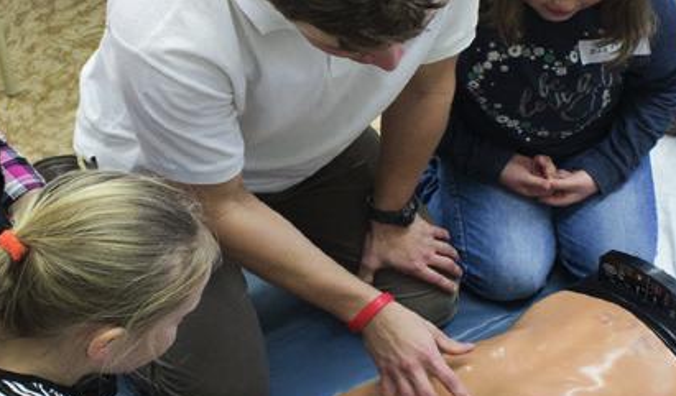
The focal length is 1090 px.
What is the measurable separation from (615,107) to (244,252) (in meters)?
0.81

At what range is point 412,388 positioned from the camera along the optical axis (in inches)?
61.4

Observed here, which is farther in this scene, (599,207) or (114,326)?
(599,207)

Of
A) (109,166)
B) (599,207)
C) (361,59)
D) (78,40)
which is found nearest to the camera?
(361,59)

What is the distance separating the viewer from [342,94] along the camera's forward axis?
164 cm

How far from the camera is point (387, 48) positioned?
1.31 metres

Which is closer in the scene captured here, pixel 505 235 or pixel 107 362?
pixel 107 362

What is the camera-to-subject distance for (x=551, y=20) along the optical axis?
5.90 feet

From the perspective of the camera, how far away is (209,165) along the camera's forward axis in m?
1.52

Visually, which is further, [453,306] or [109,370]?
[453,306]

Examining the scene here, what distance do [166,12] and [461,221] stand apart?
79 cm

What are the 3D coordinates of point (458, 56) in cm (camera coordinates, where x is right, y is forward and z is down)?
(21, 186, -24)

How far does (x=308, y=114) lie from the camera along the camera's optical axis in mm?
1647

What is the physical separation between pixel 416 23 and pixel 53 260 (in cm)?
50

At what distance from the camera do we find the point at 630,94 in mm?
1998

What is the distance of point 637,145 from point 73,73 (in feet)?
5.18

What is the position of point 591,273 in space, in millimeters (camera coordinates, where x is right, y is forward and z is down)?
(460, 1955, 137)

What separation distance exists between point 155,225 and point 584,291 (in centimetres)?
90

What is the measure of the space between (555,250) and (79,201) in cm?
115

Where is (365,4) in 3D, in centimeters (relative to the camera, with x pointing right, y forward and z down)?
(3, 123, -22)

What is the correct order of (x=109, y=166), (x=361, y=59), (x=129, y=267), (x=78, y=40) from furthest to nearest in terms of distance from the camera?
1. (x=78, y=40)
2. (x=109, y=166)
3. (x=361, y=59)
4. (x=129, y=267)

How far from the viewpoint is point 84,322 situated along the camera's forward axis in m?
1.07

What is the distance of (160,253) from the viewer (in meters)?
1.09
